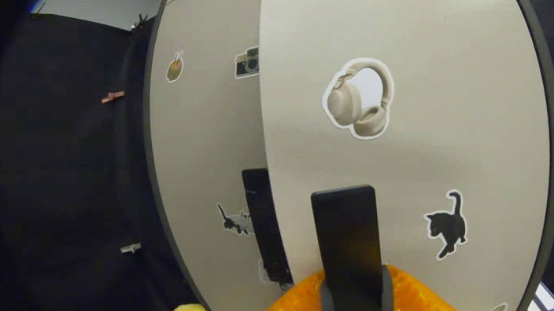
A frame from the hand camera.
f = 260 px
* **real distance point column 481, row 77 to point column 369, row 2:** 87 mm
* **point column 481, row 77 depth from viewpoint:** 107 mm
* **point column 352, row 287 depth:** 110 mm
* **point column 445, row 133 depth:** 117 mm
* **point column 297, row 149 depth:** 134 mm
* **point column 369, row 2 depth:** 117 mm
